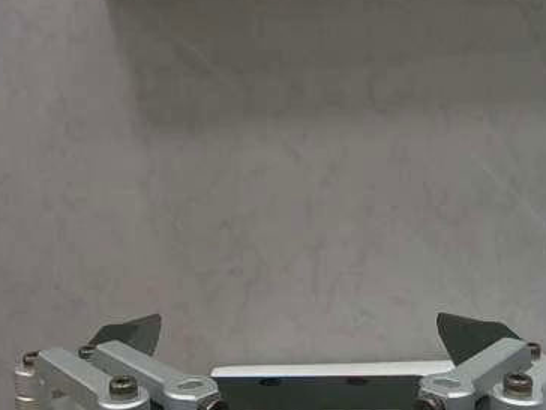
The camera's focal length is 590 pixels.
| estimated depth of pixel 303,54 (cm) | 37 |
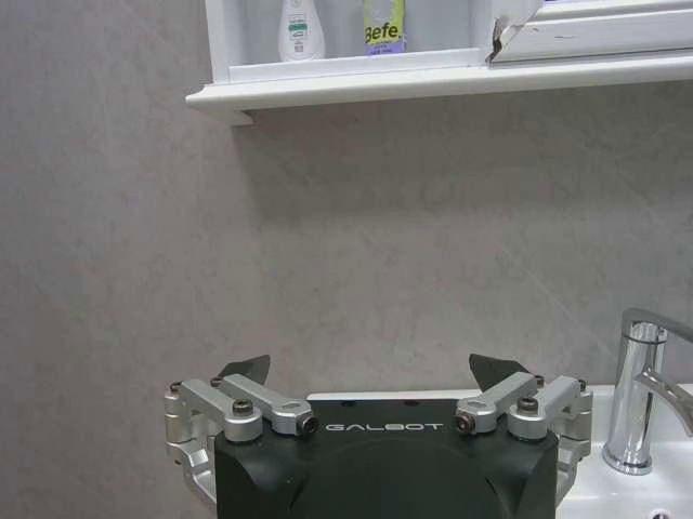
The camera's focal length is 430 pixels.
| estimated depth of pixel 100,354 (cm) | 42 |
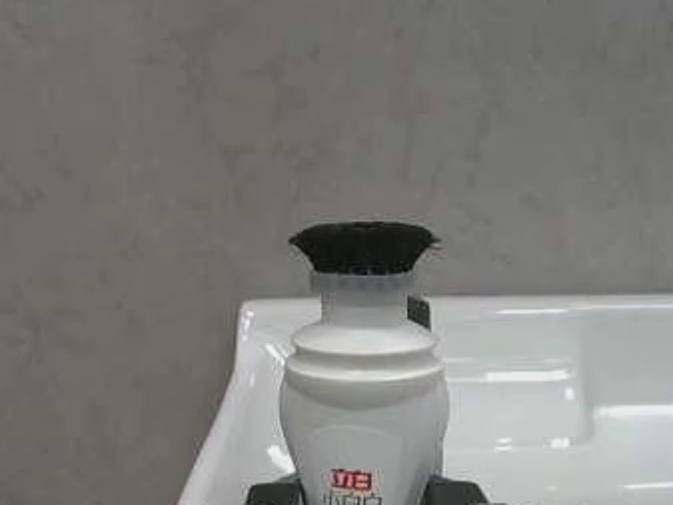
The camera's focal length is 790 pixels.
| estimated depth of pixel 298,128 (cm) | 50 |
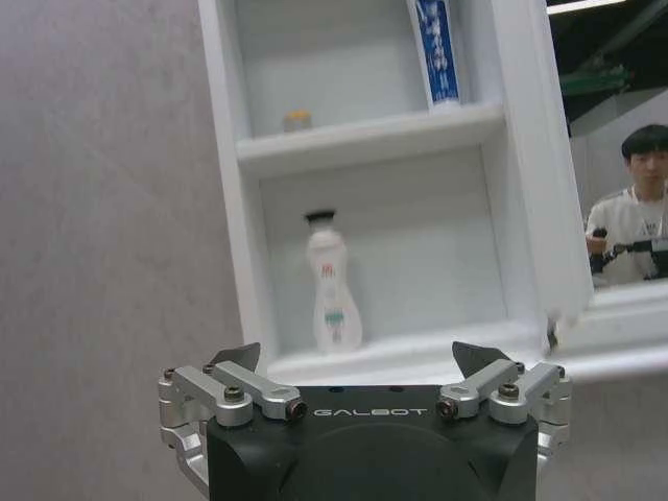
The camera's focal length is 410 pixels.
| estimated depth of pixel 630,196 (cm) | 40 |
